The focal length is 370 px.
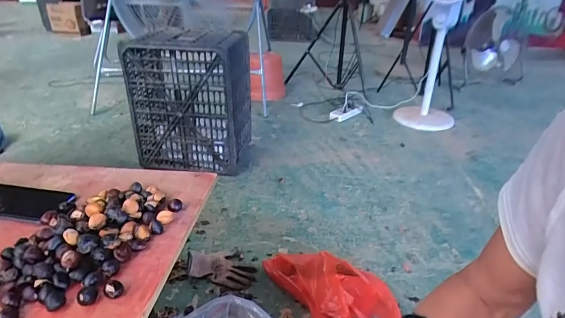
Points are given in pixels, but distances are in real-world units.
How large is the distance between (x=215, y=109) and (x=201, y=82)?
0.109m

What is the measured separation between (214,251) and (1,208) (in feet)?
1.972

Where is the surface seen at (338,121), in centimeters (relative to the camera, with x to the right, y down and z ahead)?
(30.0, -20.1, 196.5)

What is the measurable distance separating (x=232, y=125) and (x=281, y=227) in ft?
1.489

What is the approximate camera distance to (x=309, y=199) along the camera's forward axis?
1.270 metres

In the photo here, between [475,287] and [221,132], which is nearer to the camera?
[475,287]

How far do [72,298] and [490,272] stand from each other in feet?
1.434

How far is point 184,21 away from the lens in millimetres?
2132

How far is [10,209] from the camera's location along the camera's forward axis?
1.741ft

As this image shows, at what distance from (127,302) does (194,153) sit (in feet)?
3.434

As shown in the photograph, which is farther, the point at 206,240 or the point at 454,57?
the point at 454,57

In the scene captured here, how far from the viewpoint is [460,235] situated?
3.864ft

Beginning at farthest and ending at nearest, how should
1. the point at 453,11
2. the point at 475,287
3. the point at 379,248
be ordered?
the point at 453,11 > the point at 379,248 > the point at 475,287

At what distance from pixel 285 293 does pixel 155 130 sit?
33.25 inches

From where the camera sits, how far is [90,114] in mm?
2071

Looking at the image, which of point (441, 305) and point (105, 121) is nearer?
point (441, 305)

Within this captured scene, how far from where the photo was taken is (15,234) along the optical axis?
49.1 cm

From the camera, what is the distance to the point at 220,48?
1.190 metres

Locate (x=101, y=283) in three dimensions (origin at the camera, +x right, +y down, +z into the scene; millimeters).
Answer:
(-208, 143, 420)

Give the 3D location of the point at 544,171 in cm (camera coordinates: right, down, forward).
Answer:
(18.9, 0.9, 26.3)

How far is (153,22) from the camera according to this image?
2.317 meters

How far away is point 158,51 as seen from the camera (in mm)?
1252

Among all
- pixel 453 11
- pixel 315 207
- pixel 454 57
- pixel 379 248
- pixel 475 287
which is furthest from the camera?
pixel 454 57
